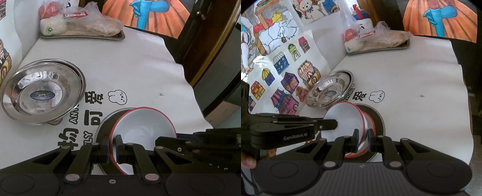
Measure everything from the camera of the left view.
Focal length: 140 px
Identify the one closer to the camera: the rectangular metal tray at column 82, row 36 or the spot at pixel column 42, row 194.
The spot at pixel column 42, row 194
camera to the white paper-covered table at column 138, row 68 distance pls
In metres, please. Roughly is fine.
0.37 m
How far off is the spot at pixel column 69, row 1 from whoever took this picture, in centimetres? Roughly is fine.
37 cm
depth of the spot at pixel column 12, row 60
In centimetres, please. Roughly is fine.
23 cm
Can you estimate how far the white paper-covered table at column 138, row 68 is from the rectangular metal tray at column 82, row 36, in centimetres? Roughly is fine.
21 cm
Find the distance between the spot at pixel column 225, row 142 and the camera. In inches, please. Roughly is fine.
5 in
